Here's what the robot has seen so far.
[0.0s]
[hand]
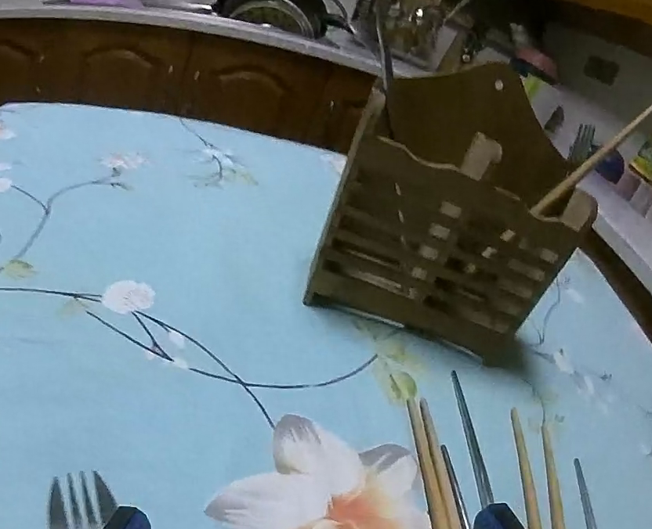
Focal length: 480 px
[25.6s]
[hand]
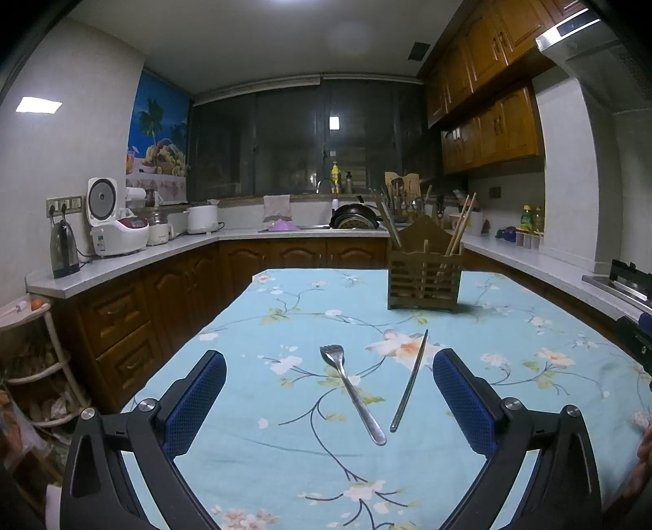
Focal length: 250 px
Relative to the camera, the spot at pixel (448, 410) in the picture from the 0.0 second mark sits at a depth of 31 cm.
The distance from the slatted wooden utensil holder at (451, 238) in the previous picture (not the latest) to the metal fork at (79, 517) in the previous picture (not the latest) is 27 cm.
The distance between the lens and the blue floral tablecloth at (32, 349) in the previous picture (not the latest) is 25 cm.
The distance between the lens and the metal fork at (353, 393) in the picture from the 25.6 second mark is 28 cm.
